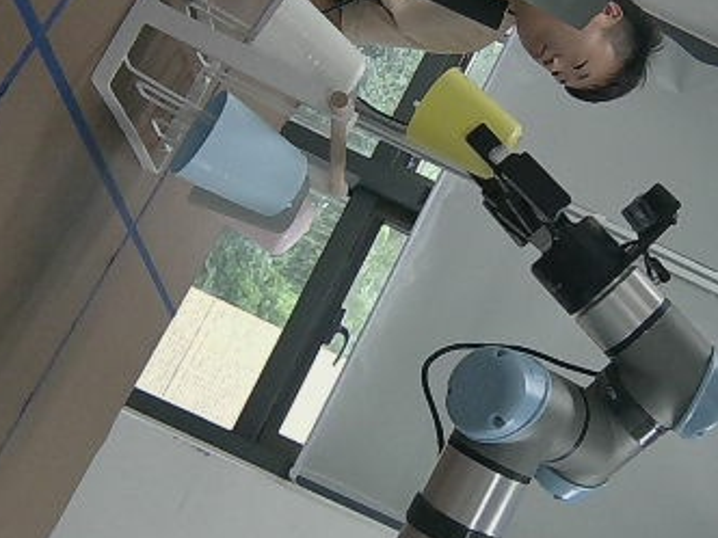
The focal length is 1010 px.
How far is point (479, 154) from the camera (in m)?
1.02
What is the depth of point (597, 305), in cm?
90.3
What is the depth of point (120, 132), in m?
0.84
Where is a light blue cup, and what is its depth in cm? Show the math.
Pixel: (232, 156)
Endpoints: (195, 128), (298, 202)
Apparent size = √((298 − 195)² + (202 − 128)²) = 127 px
Physical size ≈ 9.4 cm
Distance = focal length × physical size ÷ apparent size = 1010 × 9.4 ÷ 127 = 74.8 cm
